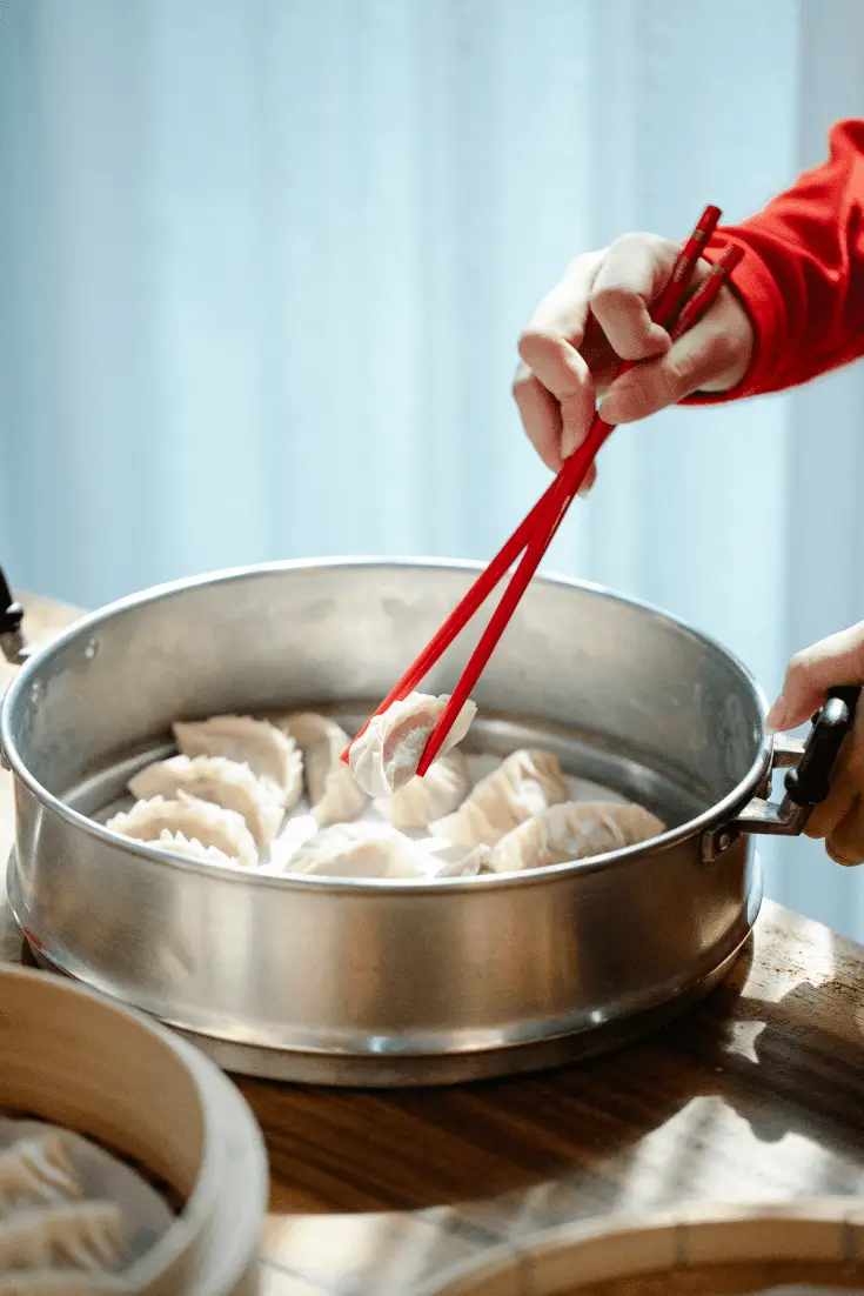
open gripper how much for the red chopstick @ 548,509 (cm)? Tell me briefly.
The span of the red chopstick @ 548,509 from edge to edge is 0.9 cm.
How long is the red chopstick @ 548,509 physically (cm)? Tell me briefly.
The true length of the red chopstick @ 548,509, not its pixel size, is 23.1 cm.
What's the camera depth reading for the dumpling @ 573,835 (cm)? Tell me briefly.
The range from the camera to the dumpling @ 573,835 is 78.2 cm.
